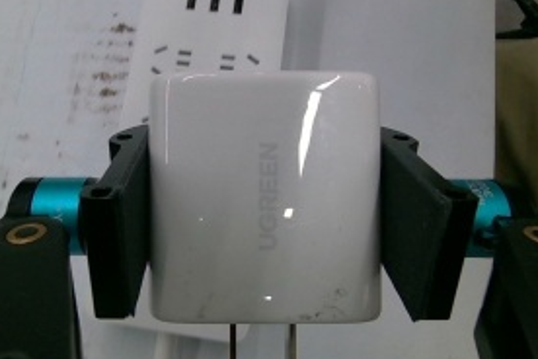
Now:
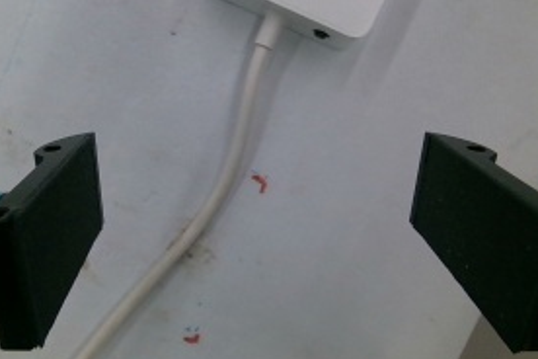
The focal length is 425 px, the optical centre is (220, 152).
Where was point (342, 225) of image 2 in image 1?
out of view
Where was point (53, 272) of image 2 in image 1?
on the gripper
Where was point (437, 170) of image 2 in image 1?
on the gripper
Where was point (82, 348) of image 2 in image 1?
out of view
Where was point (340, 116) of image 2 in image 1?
out of view
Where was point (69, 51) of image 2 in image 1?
out of view
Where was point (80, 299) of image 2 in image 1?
out of view
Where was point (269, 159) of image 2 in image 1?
out of view
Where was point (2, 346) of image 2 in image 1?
on the gripper
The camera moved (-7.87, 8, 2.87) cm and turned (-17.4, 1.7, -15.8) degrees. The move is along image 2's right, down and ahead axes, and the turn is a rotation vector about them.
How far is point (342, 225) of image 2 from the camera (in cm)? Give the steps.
Match in image 1: out of view, so can't triangulate
Estimated depth ≈ 23.6 cm
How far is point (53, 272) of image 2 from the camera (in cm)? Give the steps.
Match in image 1: it moves with the camera, so can't triangulate
Estimated depth ≈ 8.1 cm
